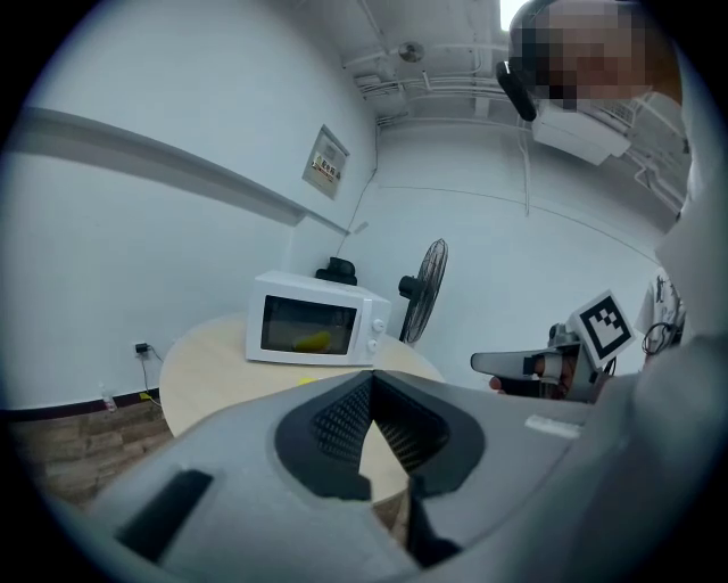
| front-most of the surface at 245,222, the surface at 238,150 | The surface at 238,150. |
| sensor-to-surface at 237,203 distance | 923 mm. |
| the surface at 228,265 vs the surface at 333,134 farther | The surface at 333,134. |
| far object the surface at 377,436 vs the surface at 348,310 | The surface at 348,310. |
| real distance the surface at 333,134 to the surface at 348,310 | 1683 mm. |
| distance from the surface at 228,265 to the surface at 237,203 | 431 mm. |
